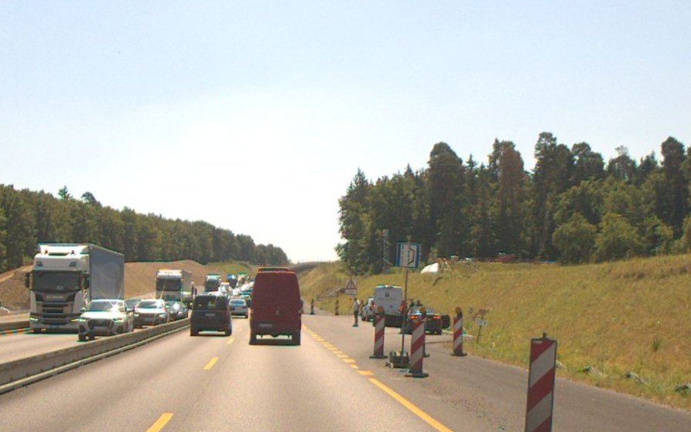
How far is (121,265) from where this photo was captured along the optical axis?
72242 mm

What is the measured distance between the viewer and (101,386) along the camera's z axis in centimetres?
2296

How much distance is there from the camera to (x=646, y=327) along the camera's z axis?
37.3 metres

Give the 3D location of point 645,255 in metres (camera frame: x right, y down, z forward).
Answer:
(12.79, 1.66, 53.90)

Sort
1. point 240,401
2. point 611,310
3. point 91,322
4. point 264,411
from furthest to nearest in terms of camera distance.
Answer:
point 91,322 → point 611,310 → point 240,401 → point 264,411

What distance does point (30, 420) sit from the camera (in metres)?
16.2

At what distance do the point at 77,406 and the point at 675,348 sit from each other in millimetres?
19016

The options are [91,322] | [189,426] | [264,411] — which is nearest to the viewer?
[189,426]

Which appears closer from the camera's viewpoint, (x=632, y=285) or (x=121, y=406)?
(x=121, y=406)

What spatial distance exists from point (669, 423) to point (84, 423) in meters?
8.07

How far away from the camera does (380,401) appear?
66.3 ft

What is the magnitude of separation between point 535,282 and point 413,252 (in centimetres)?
3713

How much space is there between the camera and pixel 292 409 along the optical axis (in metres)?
18.4

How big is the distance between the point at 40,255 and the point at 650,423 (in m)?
45.1

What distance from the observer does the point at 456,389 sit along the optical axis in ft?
76.7

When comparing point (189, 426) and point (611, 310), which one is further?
point (611, 310)

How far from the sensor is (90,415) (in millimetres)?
17066

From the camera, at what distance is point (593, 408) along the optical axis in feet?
64.7

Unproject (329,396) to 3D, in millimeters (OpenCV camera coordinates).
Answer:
(-280, 2907, 21001)

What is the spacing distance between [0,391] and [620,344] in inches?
868

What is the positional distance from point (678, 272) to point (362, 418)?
27.2m

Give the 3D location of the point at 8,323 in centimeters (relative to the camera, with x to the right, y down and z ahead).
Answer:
(-1508, 455, 5515)

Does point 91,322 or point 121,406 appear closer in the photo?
point 121,406
